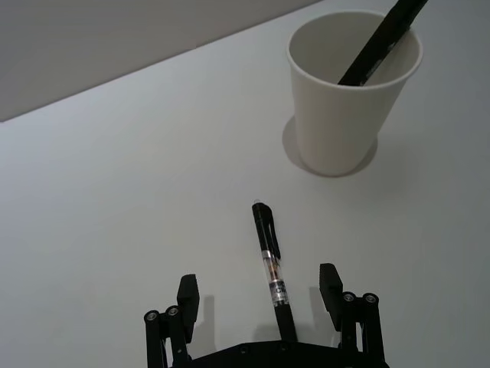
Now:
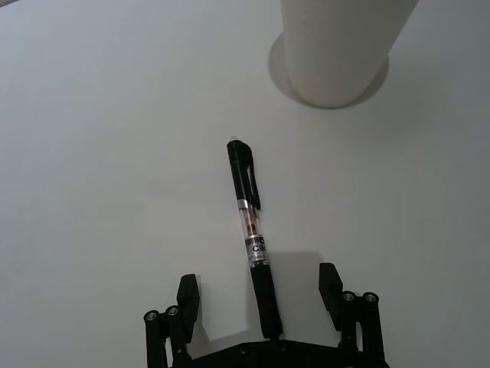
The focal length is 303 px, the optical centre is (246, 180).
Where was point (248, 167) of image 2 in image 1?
[269, 224]
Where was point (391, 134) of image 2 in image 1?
[384, 197]
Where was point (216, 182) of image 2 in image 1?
[243, 236]
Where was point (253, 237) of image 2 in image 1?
[275, 281]
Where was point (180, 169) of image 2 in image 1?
[214, 226]
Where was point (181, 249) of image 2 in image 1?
[216, 292]
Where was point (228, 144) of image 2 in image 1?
[253, 206]
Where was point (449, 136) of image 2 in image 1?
[430, 198]
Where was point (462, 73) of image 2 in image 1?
[437, 148]
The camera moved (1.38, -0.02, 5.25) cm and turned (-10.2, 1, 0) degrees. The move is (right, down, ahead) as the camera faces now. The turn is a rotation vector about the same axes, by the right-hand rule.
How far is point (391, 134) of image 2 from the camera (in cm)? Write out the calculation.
Match in image 1: (384, 197)
Lens distortion: small
Without the rotation = (384, 197) rotated by (10.2, -1, 0) degrees = (378, 143)
Parallax in x = 378 - 391 = -13 px
Pixels from centre = 378 - 246 = 132 px
Depth = (focal length * move right - pixels from centre * move ahead) / parallax = (303 * 1.38 - 132 * 5.25) / (-13) = (418.14 - 693) / (-13) = -274.86 / (-13) = 21.1 cm
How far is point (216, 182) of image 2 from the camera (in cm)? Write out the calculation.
Match in image 1: (243, 236)
Lens distortion: small
Without the rotation = (243, 236) rotated by (10.2, -1, 0) degrees = (238, 181)
Parallax in x = 238 - 216 = 22 px
Pixels from centre = 238 - 246 = -8 px
Depth = (focal length * move right - pixels from centre * move ahead) / parallax = (303 * 1.38 - (-8) * 5.25) / 22 = (418.14 - (-42)) / 22 = 460.14 / 22 = 20.9 cm
